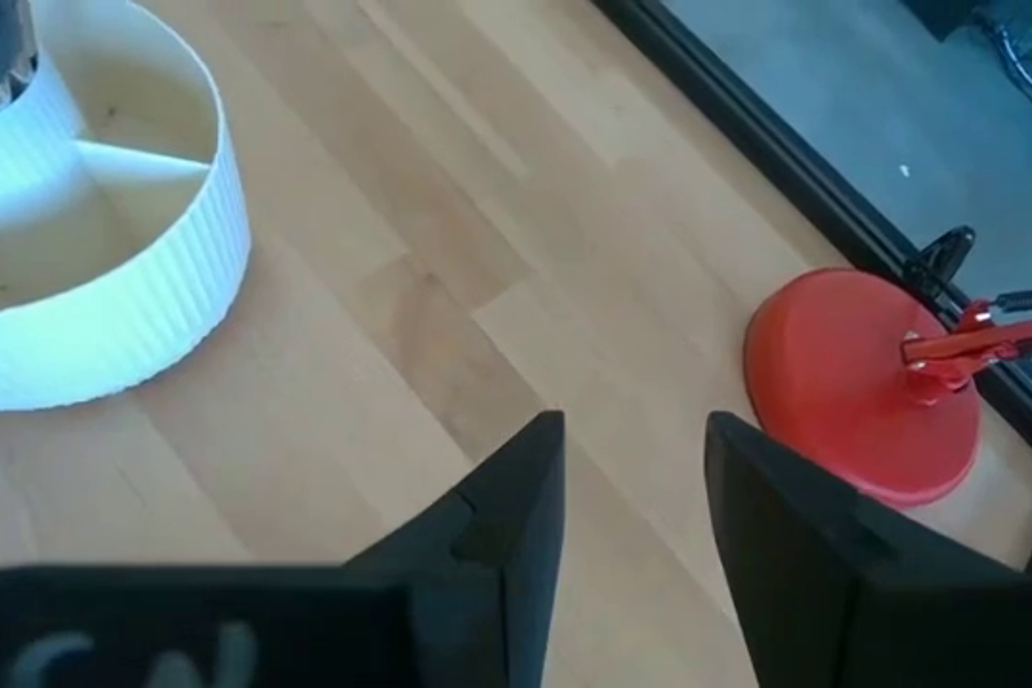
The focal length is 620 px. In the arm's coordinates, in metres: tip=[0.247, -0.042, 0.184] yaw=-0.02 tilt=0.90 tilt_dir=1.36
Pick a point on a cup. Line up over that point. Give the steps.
Cup: at (107, 287)
Going straight down, the gripper lands at: (495, 601)
Offset right in the image ~ -0.140 m
Offset up in the image ~ 0.073 m
Image right, in the arm's axes = (cos(yaw), sin(yaw)) = (cos(-0.02), sin(-0.02)) = (1.000, -0.020)
Image up, in the arm's axes = (-sin(yaw), cos(yaw)) = (0.020, 1.000)
Move = offset right * image right + offset up * image up = -0.140 * (1.000, -0.020) + 0.073 * (0.020, 1.000) = (-0.139, 0.076) m
Goal = tip + move = (0.247, -0.042) + (-0.139, 0.076) = (0.108, 0.034) m
Length of the move = sqrt((-0.139)**2 + 0.076**2) = 0.158 m
Lined up before the move (within 0.02 m)? 0.158 >= 0.02, so no
